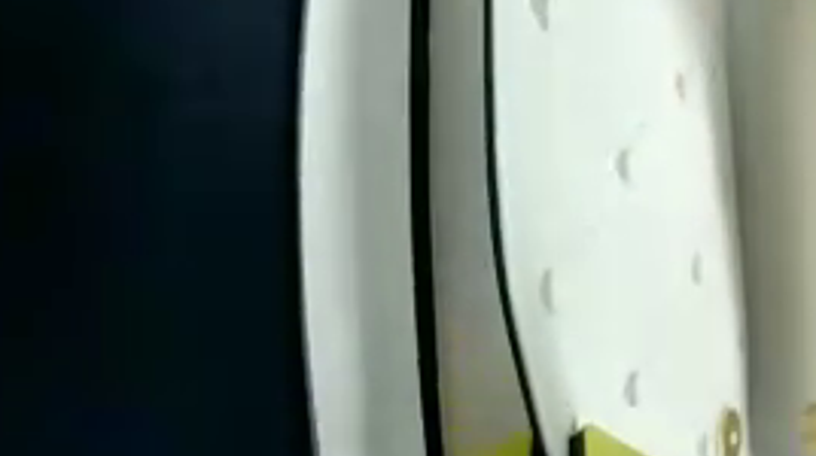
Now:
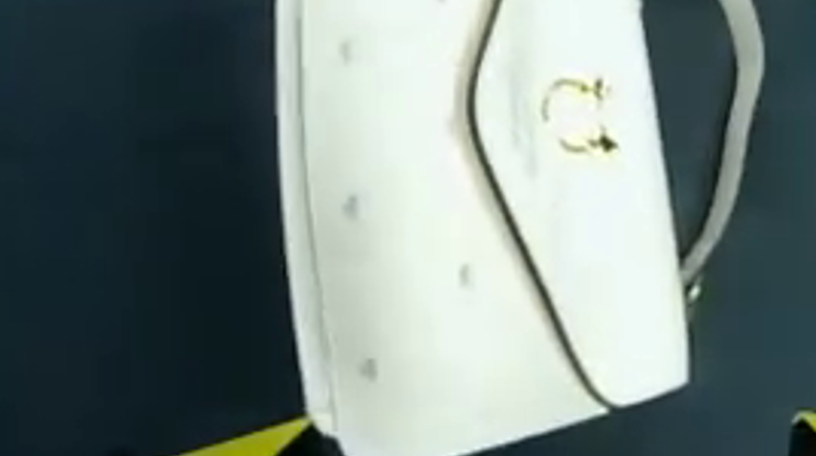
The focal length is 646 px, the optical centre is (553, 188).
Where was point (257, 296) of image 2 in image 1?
[254, 401]
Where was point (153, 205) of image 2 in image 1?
[68, 236]
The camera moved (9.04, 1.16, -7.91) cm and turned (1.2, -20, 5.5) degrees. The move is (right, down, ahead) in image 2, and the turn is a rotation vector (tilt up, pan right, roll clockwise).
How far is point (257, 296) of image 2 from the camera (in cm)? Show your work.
Same point in image 1: (254, 401)
Lens distortion: too large to triangulate
Estimated depth ≈ 20.7 cm
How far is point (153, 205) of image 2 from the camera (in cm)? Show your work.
Same point in image 1: (68, 236)
Lens distortion: too large to triangulate
Estimated depth ≈ 19.5 cm
